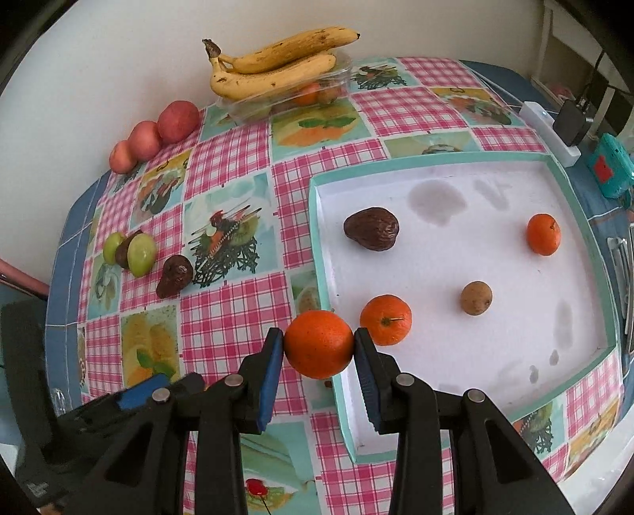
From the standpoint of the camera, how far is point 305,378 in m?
0.182

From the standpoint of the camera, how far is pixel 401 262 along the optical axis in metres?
0.192

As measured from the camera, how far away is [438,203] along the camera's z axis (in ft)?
0.656

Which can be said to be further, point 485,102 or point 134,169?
point 134,169

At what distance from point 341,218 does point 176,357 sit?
216 millimetres

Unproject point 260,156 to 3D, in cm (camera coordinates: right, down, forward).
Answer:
(-6.6, -13.7, 26.1)

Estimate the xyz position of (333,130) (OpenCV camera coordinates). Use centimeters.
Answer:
(2.1, -16.6, 25.1)

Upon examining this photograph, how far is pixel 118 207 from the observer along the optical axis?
318mm

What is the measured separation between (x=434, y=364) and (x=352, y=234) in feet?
0.398

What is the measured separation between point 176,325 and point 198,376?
0.089 m

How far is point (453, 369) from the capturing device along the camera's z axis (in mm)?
156

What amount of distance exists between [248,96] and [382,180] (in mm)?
199

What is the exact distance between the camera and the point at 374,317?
15.8cm

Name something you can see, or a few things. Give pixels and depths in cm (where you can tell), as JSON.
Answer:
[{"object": "orange", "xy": [319, 344], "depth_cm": 10.8}, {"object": "white tray", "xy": [562, 174]}]

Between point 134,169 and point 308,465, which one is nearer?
point 308,465

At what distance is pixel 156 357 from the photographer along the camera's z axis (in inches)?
8.50

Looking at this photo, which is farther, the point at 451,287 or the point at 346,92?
the point at 346,92

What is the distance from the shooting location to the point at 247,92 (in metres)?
0.232
